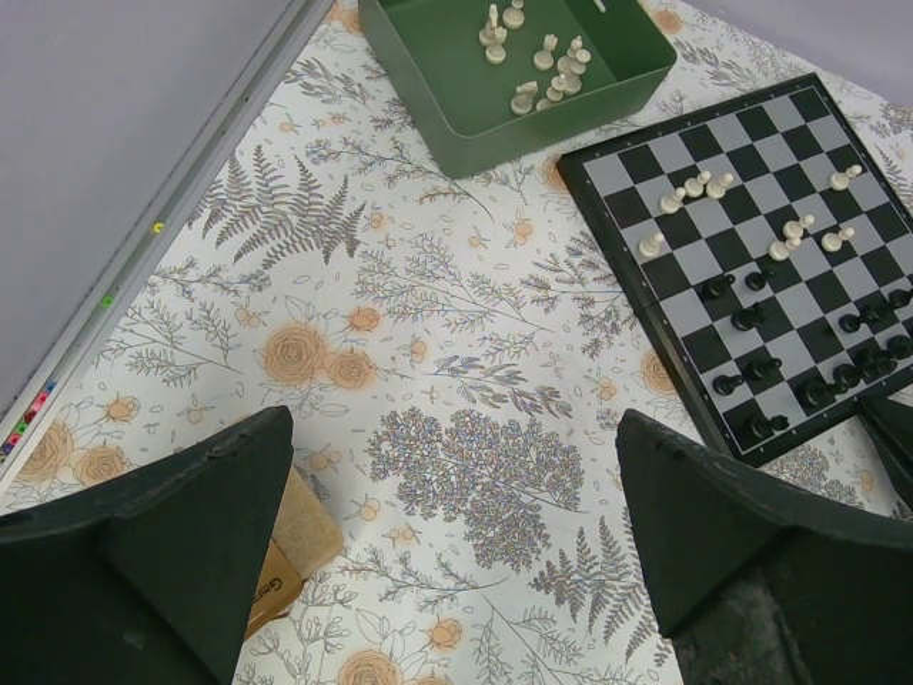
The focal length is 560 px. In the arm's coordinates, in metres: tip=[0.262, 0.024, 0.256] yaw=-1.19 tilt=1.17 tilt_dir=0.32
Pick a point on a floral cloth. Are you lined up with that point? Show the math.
Floral cloth: at (442, 327)
Where the gripper would land, going straight down: (404, 480)
Offset right in the image ≈ 0.023 m
Offset up in the image ≈ 0.112 m
Image right, in the arm's axes = (cos(yaw), sin(yaw)) = (cos(-1.19), sin(-1.19)) = (0.372, -0.928)
Image up, in the arm's axes = (-sin(yaw), cos(yaw)) = (0.928, 0.372)
Move = offset right · image right + offset up · image up = 0.023 · (0.372, -0.928) + 0.112 · (0.928, 0.372) = (0.112, 0.020) m
Target = tip + move = (0.262, 0.024) + (0.112, 0.020) = (0.374, 0.044) m
Distance to move = √(0.112² + 0.020²) = 0.114 m
Lined up (within 0.02 m)? 0.114 ≥ 0.02, so no
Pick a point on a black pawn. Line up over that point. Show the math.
Black pawn: at (752, 314)
Where the gripper would land, going straight down: (404, 480)
Offset right in the image ≈ 0.261 m
Offset up in the image ≈ 0.128 m
Image right, in the arm's axes = (cos(yaw), sin(yaw)) = (cos(-1.19), sin(-1.19)) = (0.372, -0.928)
Image up, in the arm's axes = (-sin(yaw), cos(yaw)) = (0.928, 0.372)
Move = offset right · image right + offset up · image up = 0.261 · (0.372, -0.928) + 0.128 · (0.928, 0.372) = (0.216, -0.195) m
Target = tip + move = (0.262, 0.024) + (0.216, -0.195) = (0.478, -0.171) m
Distance to move = √(0.216² + (-0.195)²) = 0.291 m
Lined up already (within 0.02 m)? 0.291 ≥ 0.02, so no
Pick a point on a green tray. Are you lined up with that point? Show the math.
Green tray: at (454, 96)
Where the gripper would land, going straight down: (404, 480)
Offset right in the image ≈ 0.028 m
Offset up in the image ≈ 0.318 m
Image right, in the arm's axes = (cos(yaw), sin(yaw)) = (cos(-1.19), sin(-1.19)) = (0.372, -0.928)
Image up, in the arm's axes = (-sin(yaw), cos(yaw)) = (0.928, 0.372)
Move = offset right · image right + offset up · image up = 0.028 · (0.372, -0.928) + 0.318 · (0.928, 0.372) = (0.306, 0.092) m
Target = tip + move = (0.262, 0.024) + (0.306, 0.092) = (0.568, 0.116) m
Distance to move = √(0.306² + 0.092²) = 0.320 m
Lined up (within 0.02 m)? 0.320 ≥ 0.02, so no
